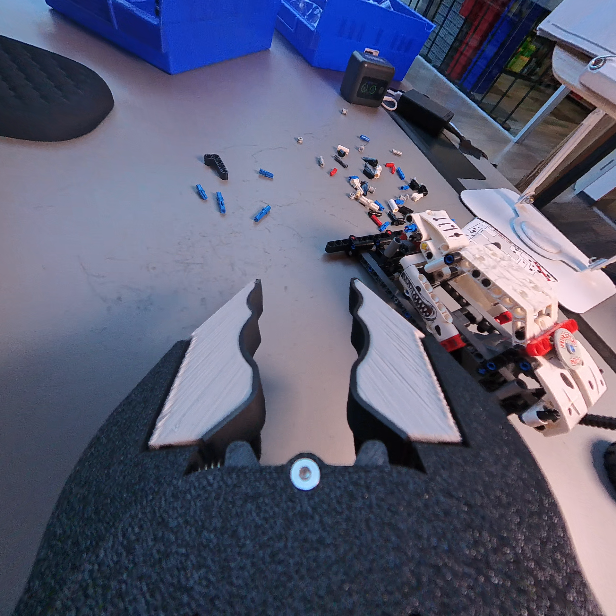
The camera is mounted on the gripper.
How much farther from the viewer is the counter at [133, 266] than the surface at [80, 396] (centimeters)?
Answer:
4.7 cm
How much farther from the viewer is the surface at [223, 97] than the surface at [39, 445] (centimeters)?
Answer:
22.2 cm
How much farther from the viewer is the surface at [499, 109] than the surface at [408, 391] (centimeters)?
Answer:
347.2 cm
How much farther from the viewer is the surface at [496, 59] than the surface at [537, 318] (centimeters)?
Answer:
328.9 cm
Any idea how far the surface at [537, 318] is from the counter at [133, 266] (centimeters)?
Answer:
26.9 cm
